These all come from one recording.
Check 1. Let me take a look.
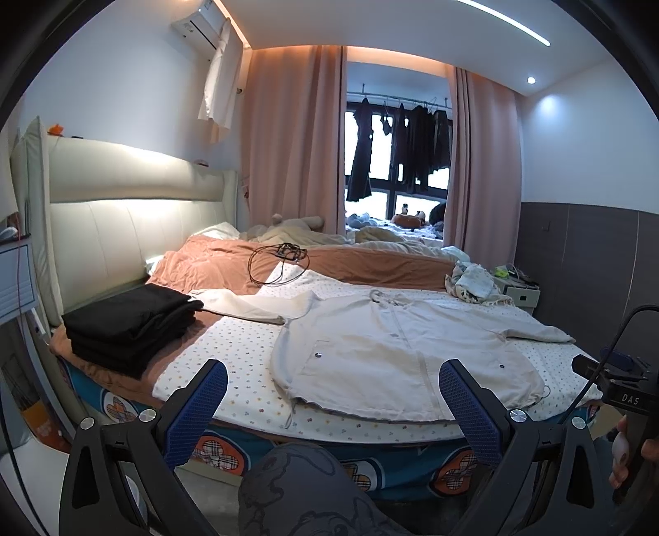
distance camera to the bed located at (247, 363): 19.7 in
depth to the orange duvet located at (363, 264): 49.6 in
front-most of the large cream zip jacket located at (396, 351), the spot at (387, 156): the large cream zip jacket located at (396, 351)
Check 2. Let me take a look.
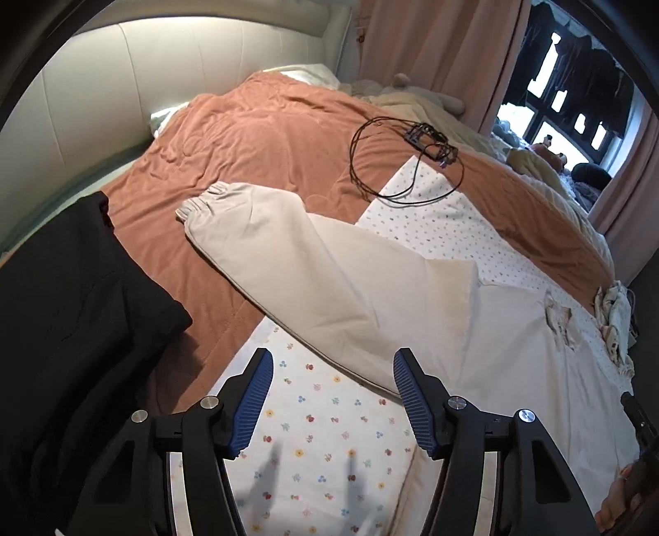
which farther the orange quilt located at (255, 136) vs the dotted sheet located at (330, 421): the orange quilt
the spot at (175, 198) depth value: 13.4 in
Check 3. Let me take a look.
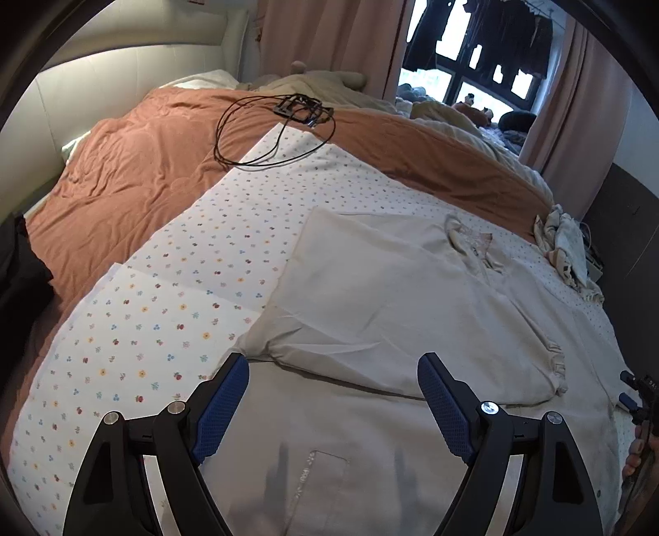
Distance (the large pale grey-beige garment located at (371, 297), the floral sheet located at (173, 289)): 9.0 in
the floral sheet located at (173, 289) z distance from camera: 9.6 in
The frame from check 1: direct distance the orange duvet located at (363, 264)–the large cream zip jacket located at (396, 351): 29.3 in
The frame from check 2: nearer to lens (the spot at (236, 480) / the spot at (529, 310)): the spot at (236, 480)
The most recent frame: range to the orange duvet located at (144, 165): 15.3 in
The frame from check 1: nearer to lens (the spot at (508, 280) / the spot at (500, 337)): the spot at (500, 337)
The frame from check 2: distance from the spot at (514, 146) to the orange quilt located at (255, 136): 67.7 in
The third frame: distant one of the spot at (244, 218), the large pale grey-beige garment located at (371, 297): the spot at (244, 218)
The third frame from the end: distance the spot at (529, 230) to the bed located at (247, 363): 95.1 in
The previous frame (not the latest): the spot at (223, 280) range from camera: 10.8 in
